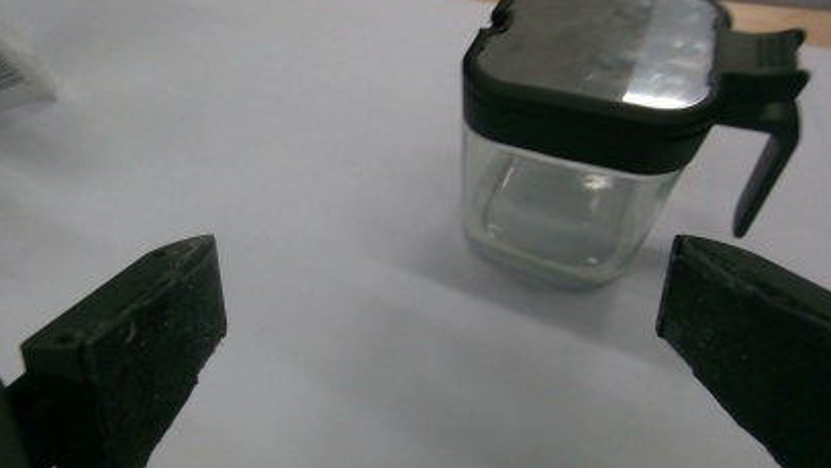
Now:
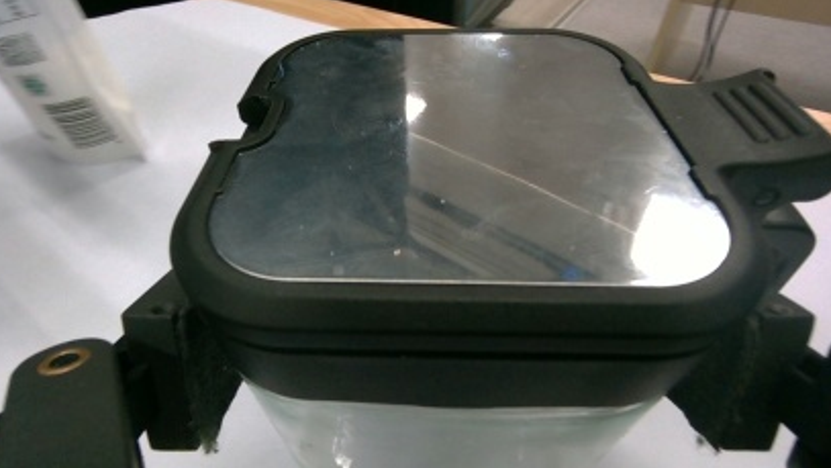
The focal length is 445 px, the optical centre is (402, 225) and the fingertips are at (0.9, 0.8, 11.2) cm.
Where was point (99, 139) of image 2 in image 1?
[6, 82]
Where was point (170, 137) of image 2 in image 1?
[79, 78]
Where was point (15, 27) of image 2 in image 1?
out of view
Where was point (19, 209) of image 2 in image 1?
out of view
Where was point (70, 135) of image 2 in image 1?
out of view
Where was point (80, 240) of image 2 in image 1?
[25, 173]
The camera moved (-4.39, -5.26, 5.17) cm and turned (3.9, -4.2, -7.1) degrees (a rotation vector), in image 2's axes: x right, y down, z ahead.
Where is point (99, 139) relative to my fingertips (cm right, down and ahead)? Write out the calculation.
Same point in image 1: (6, 82)
Lens distortion: small
Corrected for the turn = (6, 82) rotated by (-3.9, 4.2, 7.1) degrees = (85, 80)
Disparity in y = 80 - 139 = -59 px
Pixels from centre = 80 - 225 = -145 px
Depth = (focal length × move down - pixels from centre × move ahead) / disparity = (445 × (-5.26) - (-145) × 5.17) / (-59) = (-2340.7 - (-749.65)) / (-59) = -1591.05 / (-59) = 27.0 cm
Right of the camera ≈ -18.7 cm
Down from the camera ≈ -5.3 cm
From the fingertips = (right, down, depth) - fingertips = (-18.7, -5.3, 27.0) - (0.9, 0.8, 11.2) = (-19.6, -6.1, 15.8) cm
Would the fingertips close on that exact spot? no
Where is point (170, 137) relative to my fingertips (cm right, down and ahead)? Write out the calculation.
Same point in image 1: (79, 78)
Lens distortion: small
Corrected for the turn = (79, 78) rotated by (-3.9, 4.2, 7.1) degrees = (150, 83)
Disparity in y = 83 - 137 = -54 px
Pixels from centre = 83 - 225 = -142 px
Depth = (focal length × move down - pixels from centre × move ahead) / disparity = (445 × (-5.26) - (-142) × 5.17) / (-54) = (-2340.7 - (-734.14)) / (-54) = -1606.56 / (-54) = 29.8 cm
Right of the camera ≈ -15.7 cm
Down from the camera ≈ -5.9 cm
From the fingertips = (right, down, depth) - fingertips = (-15.7, -5.9, 29.8) - (0.9, 0.8, 11.2) = (-16.6, -6.7, 18.6) cm
Would the fingertips close on that exact spot? no
